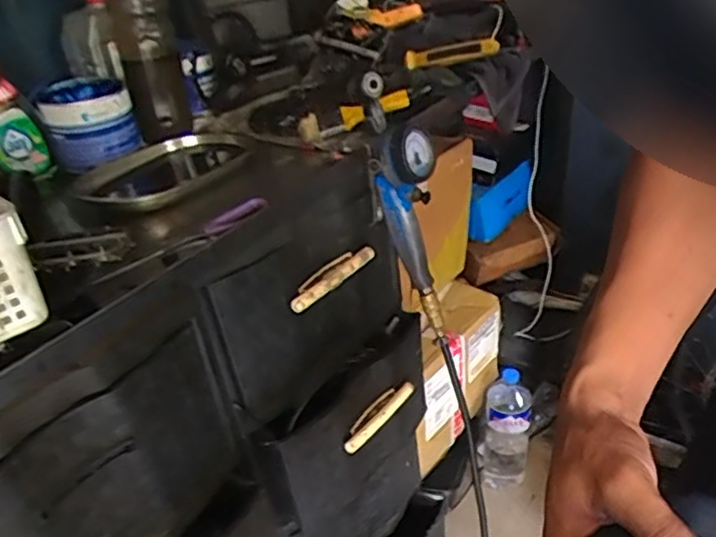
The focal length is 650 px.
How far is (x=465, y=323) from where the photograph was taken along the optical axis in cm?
116.0

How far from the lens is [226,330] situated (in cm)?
68.4

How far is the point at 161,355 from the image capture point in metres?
0.580

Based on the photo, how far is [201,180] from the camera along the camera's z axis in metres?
0.730

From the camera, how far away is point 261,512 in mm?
677

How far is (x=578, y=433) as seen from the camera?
35.7cm

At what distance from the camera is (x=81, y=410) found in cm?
52.9

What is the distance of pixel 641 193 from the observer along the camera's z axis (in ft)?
1.399

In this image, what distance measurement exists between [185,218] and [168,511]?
30.6 cm

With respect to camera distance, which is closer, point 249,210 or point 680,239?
point 680,239

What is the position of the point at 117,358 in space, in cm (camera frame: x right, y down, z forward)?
(-20.4, 7.9, 55.3)

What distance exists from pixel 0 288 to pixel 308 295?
33.6 centimetres

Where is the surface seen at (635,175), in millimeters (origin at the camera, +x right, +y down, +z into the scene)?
(184, -59, 434)

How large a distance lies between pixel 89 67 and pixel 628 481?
32.86 inches

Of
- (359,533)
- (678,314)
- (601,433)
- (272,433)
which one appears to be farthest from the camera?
(359,533)

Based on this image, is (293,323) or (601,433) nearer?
(601,433)

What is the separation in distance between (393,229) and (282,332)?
0.578 feet

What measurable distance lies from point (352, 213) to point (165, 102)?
30.5cm

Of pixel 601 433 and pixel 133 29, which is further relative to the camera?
pixel 133 29

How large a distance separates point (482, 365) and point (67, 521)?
0.842 metres

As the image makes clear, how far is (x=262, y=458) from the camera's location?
76.5 centimetres

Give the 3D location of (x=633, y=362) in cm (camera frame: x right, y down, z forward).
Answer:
(17.2, 5.9, 39.3)

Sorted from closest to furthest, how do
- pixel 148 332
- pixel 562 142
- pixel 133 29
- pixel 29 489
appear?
pixel 29 489 < pixel 148 332 < pixel 133 29 < pixel 562 142
